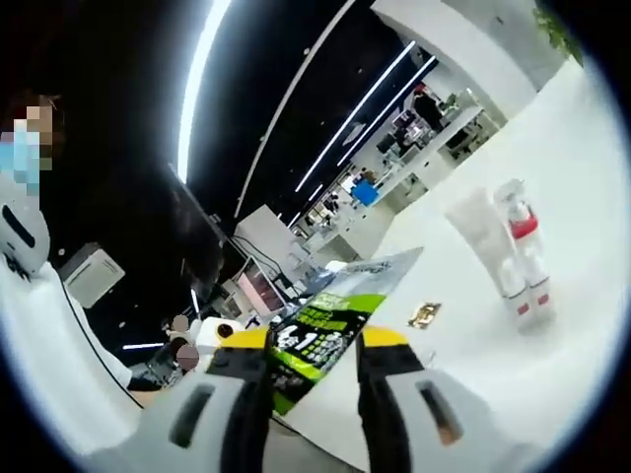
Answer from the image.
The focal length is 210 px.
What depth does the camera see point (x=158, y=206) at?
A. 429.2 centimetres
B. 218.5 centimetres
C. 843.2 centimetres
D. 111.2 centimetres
B
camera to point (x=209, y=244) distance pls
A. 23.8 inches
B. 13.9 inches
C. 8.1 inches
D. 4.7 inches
A
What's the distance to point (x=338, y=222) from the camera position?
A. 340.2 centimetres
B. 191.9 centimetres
A
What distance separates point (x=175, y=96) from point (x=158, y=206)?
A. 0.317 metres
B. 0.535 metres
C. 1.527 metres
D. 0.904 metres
C
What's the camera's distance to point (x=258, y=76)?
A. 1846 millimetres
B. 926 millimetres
A
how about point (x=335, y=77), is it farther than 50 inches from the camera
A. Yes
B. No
A
